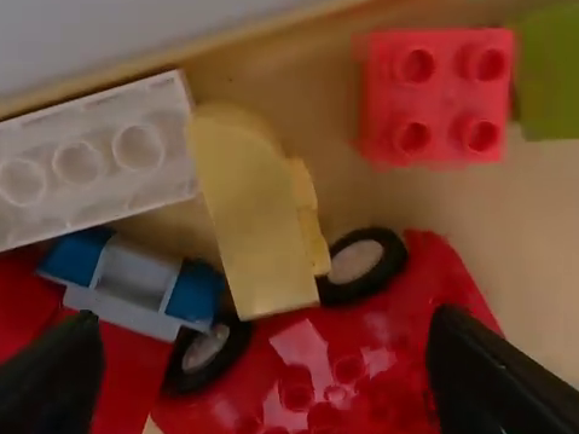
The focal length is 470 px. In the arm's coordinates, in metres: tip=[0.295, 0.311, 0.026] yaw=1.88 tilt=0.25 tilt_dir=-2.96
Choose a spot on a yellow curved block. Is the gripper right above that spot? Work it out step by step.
Yellow curved block: at (250, 213)
Spot straight below the gripper: (263, 291)
Gap right in the picture ~ -0.003 m
Gap up in the picture ~ 0.020 m
Picture right, in the arm's axes = (cos(yaw), sin(yaw)) = (cos(1.88), sin(1.88)) = (-0.304, 0.953)
Picture up, in the arm's axes = (-sin(yaw), cos(yaw)) = (-0.953, -0.304)
Move = gap right * picture right + gap up * picture up = -0.003 * (-0.304, 0.953) + 0.020 * (-0.953, -0.304) = (-0.018, -0.009) m
Target = tip + move = (0.295, 0.311) + (-0.018, -0.009) = (0.277, 0.302) m
Distance to move = sqrt((-0.018)**2 + (-0.009)**2) = 0.02012 m
Lined up (within 0.02 m)? 0.02012 >= 0.02, so no
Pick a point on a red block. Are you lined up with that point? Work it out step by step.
Red block: at (438, 96)
Spot straight below the gripper: (263, 291)
Gap right in the picture ~ 0.043 m
Gap up in the picture ~ 0.045 m
Picture right, in the arm's axes = (cos(yaw), sin(yaw)) = (cos(1.88), sin(1.88)) = (-0.304, 0.953)
Picture up, in the arm's axes = (-sin(yaw), cos(yaw)) = (-0.953, -0.304)
Move = gap right * picture right + gap up * picture up = 0.043 * (-0.304, 0.953) + 0.045 * (-0.953, -0.304) = (-0.056, 0.027) m
Target = tip + move = (0.295, 0.311) + (-0.056, 0.027) = (0.239, 0.338) m
Distance to move = sqrt((-0.056)**2 + 0.027**2) = 0.062 m
Lined up (within 0.02 m)? 0.062 >= 0.02, so no
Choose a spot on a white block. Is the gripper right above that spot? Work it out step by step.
White block: at (71, 160)
Spot straight below the gripper: (263, 291)
Gap right in the picture ~ -0.050 m
Gap up in the picture ~ 0.028 m
Picture right, in the arm's axes = (cos(yaw), sin(yaw)) = (cos(1.88), sin(1.88)) = (-0.304, 0.953)
Picture up, in the arm's axes = (-sin(yaw), cos(yaw)) = (-0.953, -0.304)
Move = gap right * picture right + gap up * picture up = -0.050 * (-0.304, 0.953) + 0.028 * (-0.953, -0.304) = (-0.011, -0.056) m
Target = tip + move = (0.295, 0.311) + (-0.011, -0.056) = (0.284, 0.255) m
Distance to move = sqrt((-0.011)**2 + (-0.056)**2) = 0.057 m
Lined up (within 0.02 m)? 0.057 >= 0.02, so no
